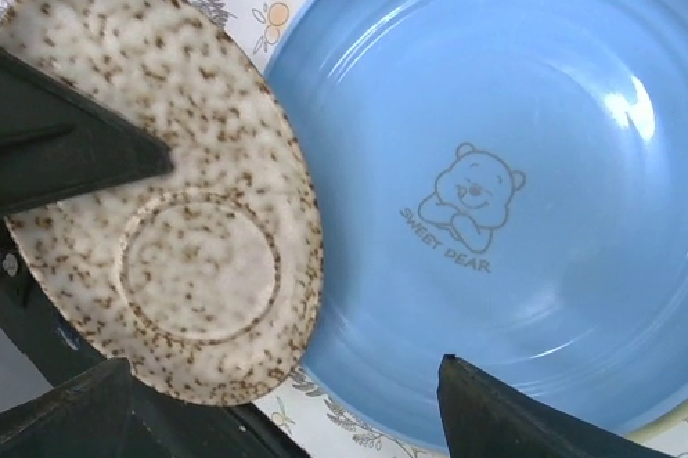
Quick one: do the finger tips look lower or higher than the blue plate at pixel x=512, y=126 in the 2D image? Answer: In the 2D image, the finger tips appear lower than the blue plate at pixel x=512, y=126.
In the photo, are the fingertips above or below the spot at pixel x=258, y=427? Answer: In the photo, the fingertips are above the spot at pixel x=258, y=427.
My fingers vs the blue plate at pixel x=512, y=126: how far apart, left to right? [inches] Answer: 3 inches to the right to line up with the blue plate at pixel x=512, y=126.
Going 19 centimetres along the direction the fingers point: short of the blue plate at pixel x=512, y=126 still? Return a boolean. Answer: false
